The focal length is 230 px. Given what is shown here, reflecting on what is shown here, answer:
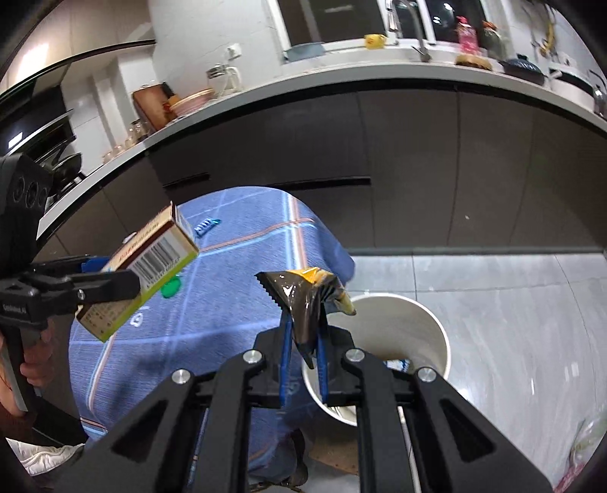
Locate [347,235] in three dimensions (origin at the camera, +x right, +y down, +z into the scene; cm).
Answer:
(18.8, -7.4, 100.9)

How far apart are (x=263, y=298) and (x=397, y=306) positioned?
0.207 metres

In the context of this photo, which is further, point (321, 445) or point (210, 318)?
point (321, 445)

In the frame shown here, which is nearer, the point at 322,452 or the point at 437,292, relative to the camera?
the point at 322,452

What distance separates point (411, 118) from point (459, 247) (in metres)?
0.603

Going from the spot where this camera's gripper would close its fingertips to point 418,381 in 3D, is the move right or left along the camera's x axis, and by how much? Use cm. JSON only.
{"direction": "right", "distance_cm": 3.7}

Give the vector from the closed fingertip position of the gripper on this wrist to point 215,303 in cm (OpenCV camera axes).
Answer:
(-10.9, 2.7, 13.6)

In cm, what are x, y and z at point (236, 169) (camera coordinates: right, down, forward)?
(-28.7, -34.5, 90.8)

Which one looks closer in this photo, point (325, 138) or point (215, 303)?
point (215, 303)

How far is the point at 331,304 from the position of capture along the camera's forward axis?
0.125 meters

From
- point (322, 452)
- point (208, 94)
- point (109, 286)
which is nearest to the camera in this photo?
point (109, 286)

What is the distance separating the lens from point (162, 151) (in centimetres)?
91.2

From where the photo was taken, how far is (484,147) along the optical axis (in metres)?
0.566

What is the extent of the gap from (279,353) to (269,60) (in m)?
1.468

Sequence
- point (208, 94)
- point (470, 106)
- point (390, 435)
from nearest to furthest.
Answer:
point (390, 435), point (470, 106), point (208, 94)

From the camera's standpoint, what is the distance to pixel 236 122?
75.8 centimetres

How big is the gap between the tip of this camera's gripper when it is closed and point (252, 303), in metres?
0.136

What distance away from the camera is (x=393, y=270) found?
3.175ft

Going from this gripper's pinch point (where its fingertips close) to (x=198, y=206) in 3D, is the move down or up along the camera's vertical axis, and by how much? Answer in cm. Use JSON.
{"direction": "up", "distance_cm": 15.0}

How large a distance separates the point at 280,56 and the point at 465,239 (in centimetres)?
137.8

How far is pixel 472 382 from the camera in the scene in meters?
0.518

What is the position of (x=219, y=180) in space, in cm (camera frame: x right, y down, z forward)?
(-37.9, -32.1, 96.4)

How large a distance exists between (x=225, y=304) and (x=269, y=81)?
134.5 centimetres

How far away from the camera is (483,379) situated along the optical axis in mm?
508

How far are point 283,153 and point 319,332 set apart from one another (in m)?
0.825

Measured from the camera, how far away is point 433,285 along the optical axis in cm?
85.0

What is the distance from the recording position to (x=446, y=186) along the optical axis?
72.1 centimetres
